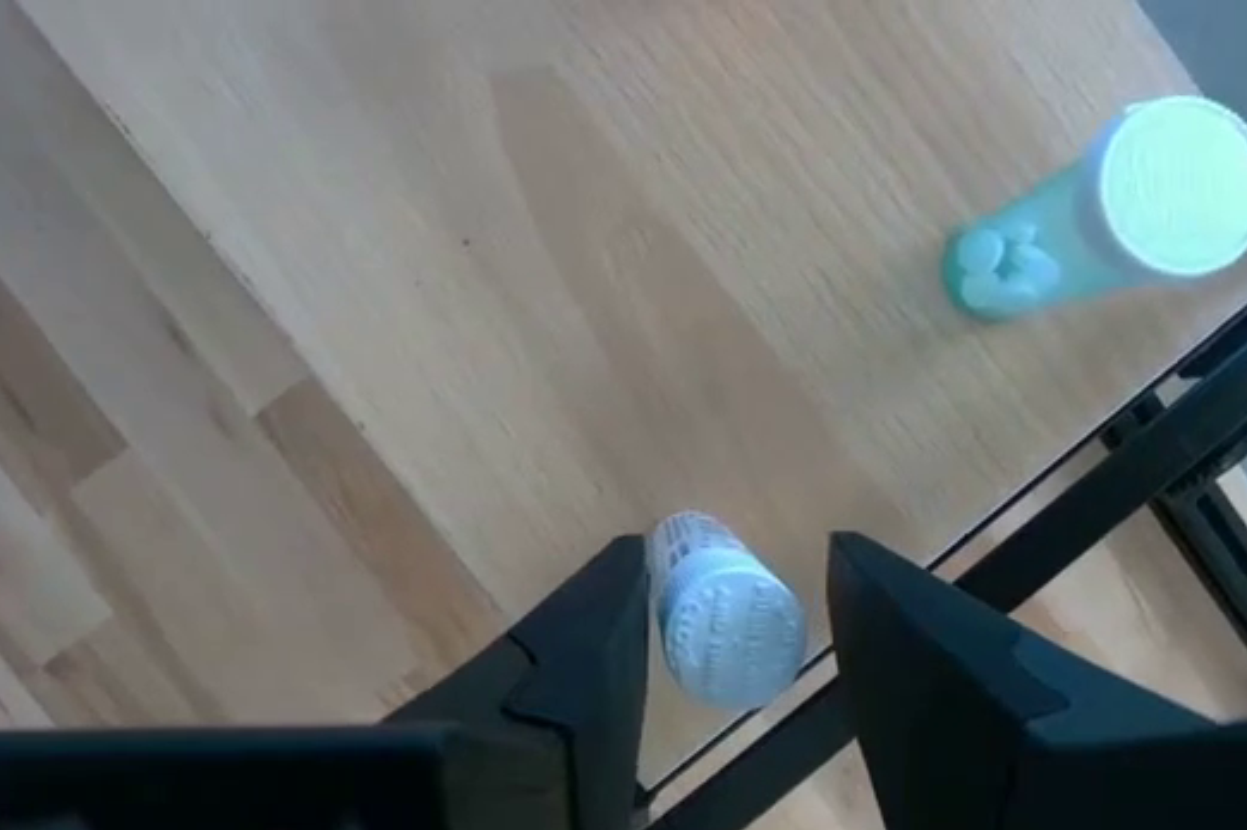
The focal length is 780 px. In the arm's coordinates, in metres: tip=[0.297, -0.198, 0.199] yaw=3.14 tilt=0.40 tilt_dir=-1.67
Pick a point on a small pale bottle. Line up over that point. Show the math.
Small pale bottle: at (731, 644)
Spot straight below the gripper: (752, 565)
Error right in the image: about -0.004 m
Error up in the image: about -0.008 m
Image right, in the arm's axes = (cos(yaw), sin(yaw)) = (cos(3.14), sin(3.14)) = (-1.000, 0.002)
Image up, in the arm's axes = (-sin(yaw), cos(yaw)) = (-0.002, -1.000)
Move = error right * image right + error up * image up = -0.004 * (-1.000, 0.002) + (-0.008) * (-0.002, -1.000) = (0.004, 0.008) m
New position = tip + move = (0.297, -0.198) + (0.004, 0.008) = (0.301, -0.190) m
Distance to move = sqrt(0.004^2 + 0.008^2) = 0.009 m
Lined up to begin with (within 0.02 m)? 0.009 < 0.02, so yes
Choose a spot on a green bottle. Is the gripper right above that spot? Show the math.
Green bottle: at (1116, 218)
Spot straight below the gripper: (752, 565)
Error right in the image: about 0.053 m
Error up in the image: about 0.049 m
Image right, in the arm's axes = (cos(yaw), sin(yaw)) = (cos(3.14), sin(3.14)) = (-1.000, 0.002)
Image up, in the arm's axes = (-sin(yaw), cos(yaw)) = (-0.002, -1.000)
Move = error right * image right + error up * image up = 0.053 * (-1.000, 0.002) + 0.049 * (-0.002, -1.000) = (-0.053, -0.049) m
New position = tip + move = (0.297, -0.198) + (-0.053, -0.049) = (0.244, -0.247) m
Distance to move = sqrt((-0.053)^2 + (-0.049)^2) = 0.072 m
Lined up (within 0.02 m)? 0.072 >= 0.02, so no
